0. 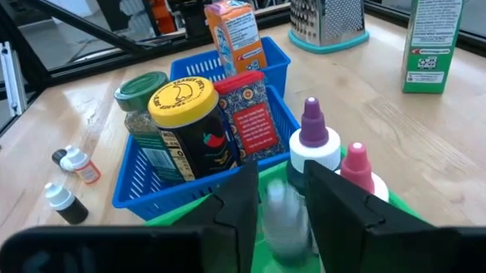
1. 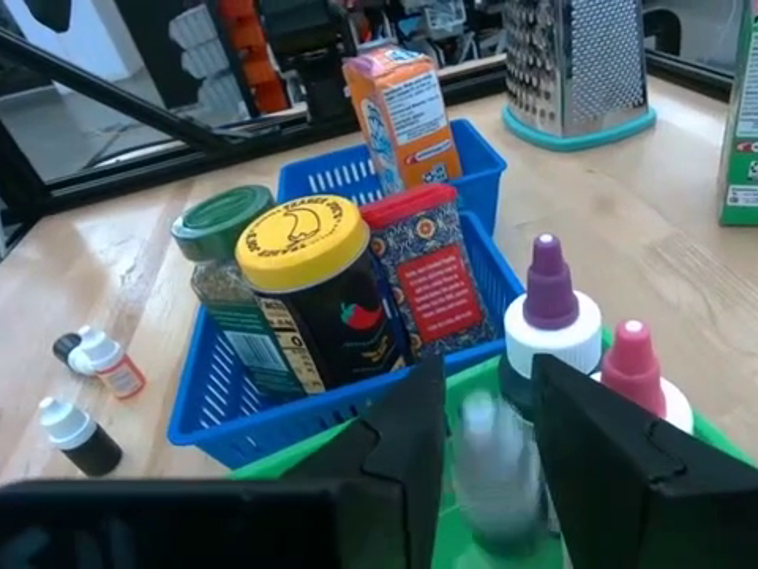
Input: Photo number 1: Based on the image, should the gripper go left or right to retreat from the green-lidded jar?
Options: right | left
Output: right
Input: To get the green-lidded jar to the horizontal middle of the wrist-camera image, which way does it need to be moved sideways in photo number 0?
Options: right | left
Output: right
